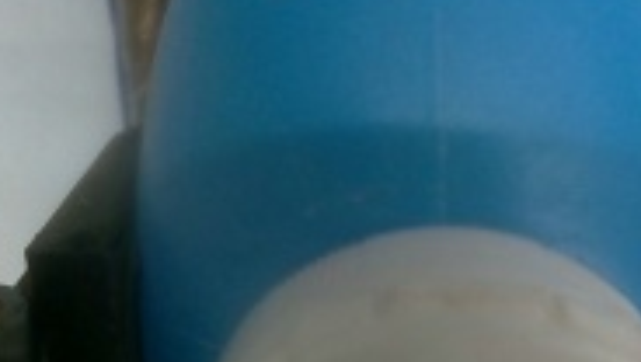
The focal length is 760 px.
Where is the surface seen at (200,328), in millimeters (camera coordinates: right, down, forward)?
(-12, 15, 76)

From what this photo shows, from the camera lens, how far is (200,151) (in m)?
0.076

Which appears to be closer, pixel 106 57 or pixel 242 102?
pixel 242 102

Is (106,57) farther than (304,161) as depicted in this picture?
Yes

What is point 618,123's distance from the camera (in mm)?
72

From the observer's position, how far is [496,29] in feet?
0.234

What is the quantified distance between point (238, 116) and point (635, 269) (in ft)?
0.134

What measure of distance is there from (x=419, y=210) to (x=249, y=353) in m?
0.020

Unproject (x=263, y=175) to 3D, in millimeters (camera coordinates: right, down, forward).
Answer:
(-6, -1, 73)

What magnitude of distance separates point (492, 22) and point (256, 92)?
0.024 meters

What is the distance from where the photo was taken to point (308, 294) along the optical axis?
0.064 metres

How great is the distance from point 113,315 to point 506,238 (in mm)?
40

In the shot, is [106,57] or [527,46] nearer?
[527,46]

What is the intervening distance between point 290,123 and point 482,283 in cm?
2.4

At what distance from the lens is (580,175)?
71mm

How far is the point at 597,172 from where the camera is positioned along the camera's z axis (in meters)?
0.071

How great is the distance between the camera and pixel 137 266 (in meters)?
0.081

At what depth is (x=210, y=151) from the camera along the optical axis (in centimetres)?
7.5

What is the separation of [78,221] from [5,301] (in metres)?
0.011

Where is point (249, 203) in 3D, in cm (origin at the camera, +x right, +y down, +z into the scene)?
(-0.7, 0.2, 7.3)

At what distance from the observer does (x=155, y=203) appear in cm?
8.0
